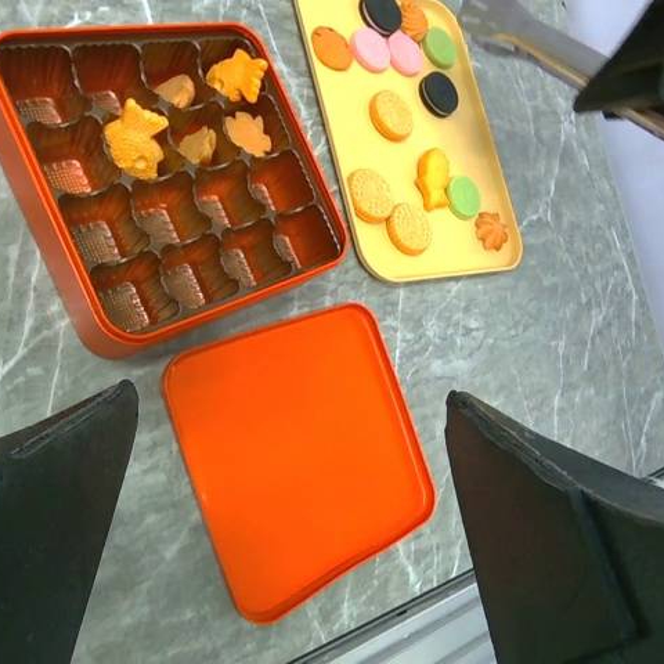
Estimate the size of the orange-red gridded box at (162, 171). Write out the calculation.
True size ≈ 18.2 cm
Opposite edges: (98, 26), (226, 313)
Size in the image = √((226 − 98)² + (313 − 26)²) = 314 px
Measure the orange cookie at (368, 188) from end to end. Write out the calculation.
True size ≈ 4.8 cm
Opposite edges: (364, 169), (377, 222)
Size in the image = √((377 − 364)² + (222 − 169)²) = 55 px
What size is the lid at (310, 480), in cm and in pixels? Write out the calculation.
True size ≈ 18.5 cm
Opposite edges: (259, 329), (342, 571)
Size in the image = √((342 − 259)² + (571 − 329)²) = 256 px
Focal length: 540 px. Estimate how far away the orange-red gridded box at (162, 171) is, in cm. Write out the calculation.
Depth = focal length × true size ÷ size in the image = 540 × 18.2 ÷ 314 = 31.3 cm
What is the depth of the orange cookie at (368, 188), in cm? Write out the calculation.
Depth = focal length × true size ÷ size in the image = 540 × 4.8 ÷ 55 = 47.1 cm
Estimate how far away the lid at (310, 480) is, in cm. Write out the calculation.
Depth = focal length × true size ÷ size in the image = 540 × 18.5 ÷ 256 = 39.0 cm
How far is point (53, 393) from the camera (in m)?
0.317
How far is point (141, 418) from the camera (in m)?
0.341
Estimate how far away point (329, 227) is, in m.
0.383
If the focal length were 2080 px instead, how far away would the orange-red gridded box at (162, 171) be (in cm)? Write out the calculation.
Depth = focal length × true size ÷ size in the image = 2080 × 18.2 ÷ 314 = 120.6 cm
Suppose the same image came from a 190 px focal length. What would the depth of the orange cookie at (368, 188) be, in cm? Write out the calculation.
Depth = focal length × true size ÷ size in the image = 190 × 4.8 ÷ 55 = 16.6 cm
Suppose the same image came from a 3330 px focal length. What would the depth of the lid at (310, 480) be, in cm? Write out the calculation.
Depth = focal length × true size ÷ size in the image = 3330 × 18.5 ÷ 256 = 240.6 cm
